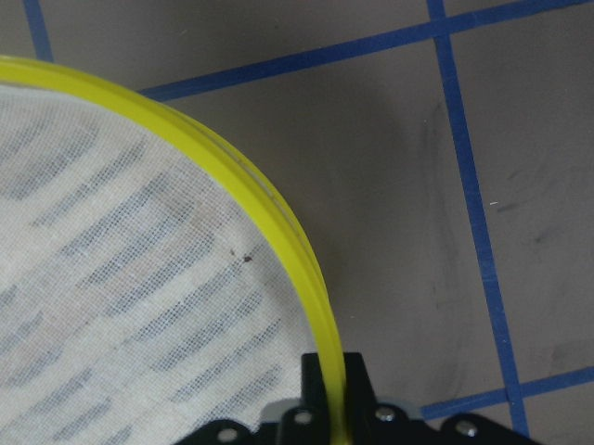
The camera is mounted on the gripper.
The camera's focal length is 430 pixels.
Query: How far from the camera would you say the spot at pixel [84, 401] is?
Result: 6.8 inches
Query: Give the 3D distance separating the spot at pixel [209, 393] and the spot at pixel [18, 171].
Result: 4.3 inches
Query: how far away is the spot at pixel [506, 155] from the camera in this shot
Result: 10.5 inches
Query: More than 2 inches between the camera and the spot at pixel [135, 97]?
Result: yes
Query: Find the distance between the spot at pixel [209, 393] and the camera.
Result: 6.6 inches
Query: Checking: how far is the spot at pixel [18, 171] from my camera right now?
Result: 6.2 inches
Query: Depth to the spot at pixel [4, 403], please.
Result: 6.7 inches
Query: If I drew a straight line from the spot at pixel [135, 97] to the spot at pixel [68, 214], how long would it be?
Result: 2.5 inches
